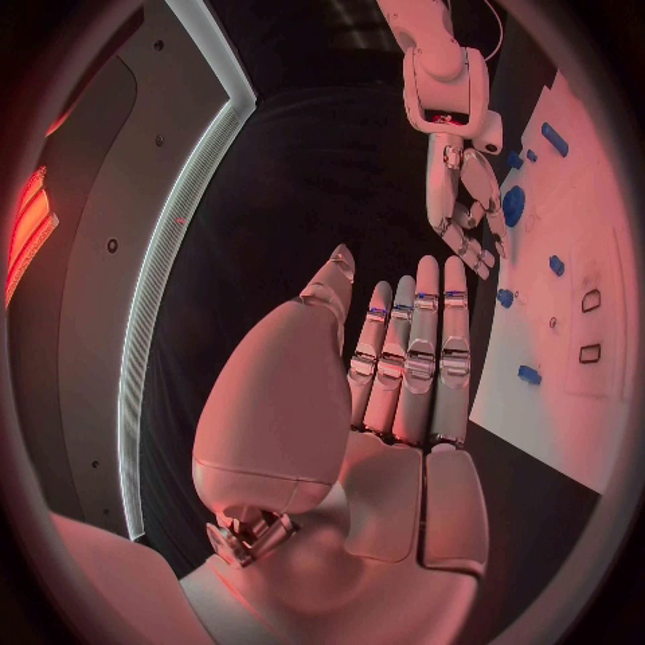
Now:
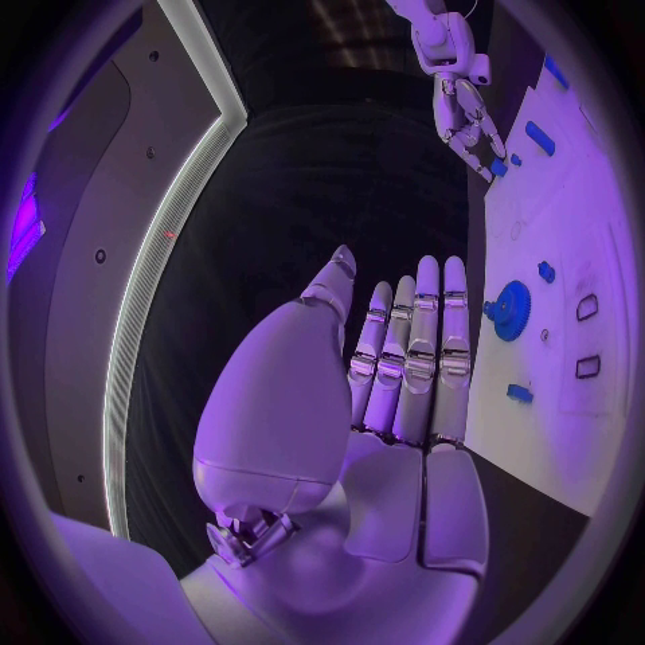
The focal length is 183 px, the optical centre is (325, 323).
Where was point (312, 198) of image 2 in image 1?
[324, 183]
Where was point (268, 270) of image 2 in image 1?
[281, 254]
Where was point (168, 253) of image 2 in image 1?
[179, 239]
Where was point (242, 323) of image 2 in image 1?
[257, 306]
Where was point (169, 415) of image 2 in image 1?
[184, 398]
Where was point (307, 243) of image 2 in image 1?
[320, 228]
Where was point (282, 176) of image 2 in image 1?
[294, 161]
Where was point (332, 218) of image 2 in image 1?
[345, 203]
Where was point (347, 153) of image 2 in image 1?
[359, 138]
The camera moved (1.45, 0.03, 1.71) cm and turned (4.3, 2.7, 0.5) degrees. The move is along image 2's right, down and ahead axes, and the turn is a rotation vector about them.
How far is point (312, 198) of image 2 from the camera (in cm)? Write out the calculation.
Same point in image 1: (324, 183)
Lens distortion: too large to triangulate
Depth ~ 63.7 cm
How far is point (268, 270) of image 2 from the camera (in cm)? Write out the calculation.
Same point in image 1: (281, 254)
Lens distortion: too large to triangulate
Depth ~ 60.7 cm
